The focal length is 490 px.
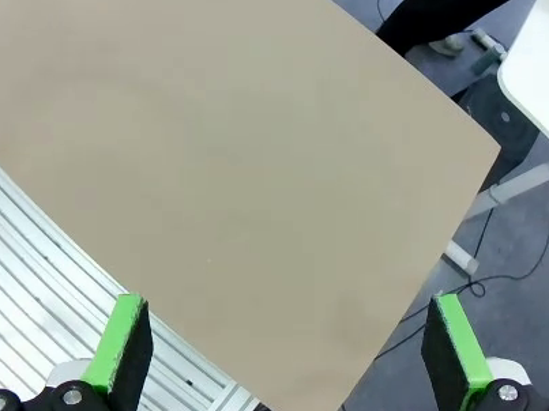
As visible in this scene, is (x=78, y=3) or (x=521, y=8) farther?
(x=521, y=8)

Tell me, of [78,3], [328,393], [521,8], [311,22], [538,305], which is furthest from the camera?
[521,8]

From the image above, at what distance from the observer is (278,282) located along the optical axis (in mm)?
682

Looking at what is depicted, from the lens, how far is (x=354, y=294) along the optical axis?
0.703 meters

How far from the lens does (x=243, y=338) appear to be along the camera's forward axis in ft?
2.140

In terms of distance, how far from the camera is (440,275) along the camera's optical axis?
1.725 meters

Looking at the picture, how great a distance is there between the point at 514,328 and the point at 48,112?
177.1 cm

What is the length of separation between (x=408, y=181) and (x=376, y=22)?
1.421 metres

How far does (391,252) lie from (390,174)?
124mm

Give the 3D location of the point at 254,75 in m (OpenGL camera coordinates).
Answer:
(-0.032, 0.204, -0.756)

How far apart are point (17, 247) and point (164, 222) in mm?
286

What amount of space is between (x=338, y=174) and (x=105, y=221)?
0.348 m

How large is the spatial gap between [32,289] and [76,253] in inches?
3.81

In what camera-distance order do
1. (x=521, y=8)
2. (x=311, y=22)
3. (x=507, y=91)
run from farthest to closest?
(x=521, y=8)
(x=507, y=91)
(x=311, y=22)

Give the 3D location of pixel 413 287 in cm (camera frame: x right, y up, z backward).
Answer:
(21.0, -12.6, -72.5)

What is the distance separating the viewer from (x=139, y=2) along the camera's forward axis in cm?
74.7

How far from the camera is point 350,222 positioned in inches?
28.70

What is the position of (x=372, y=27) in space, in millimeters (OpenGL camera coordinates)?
(414, 742, -1954)

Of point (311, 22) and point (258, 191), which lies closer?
point (258, 191)

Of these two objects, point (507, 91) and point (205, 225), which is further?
point (507, 91)

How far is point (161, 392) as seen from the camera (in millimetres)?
736

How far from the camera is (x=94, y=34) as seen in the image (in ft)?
2.344

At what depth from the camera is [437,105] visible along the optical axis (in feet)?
2.706
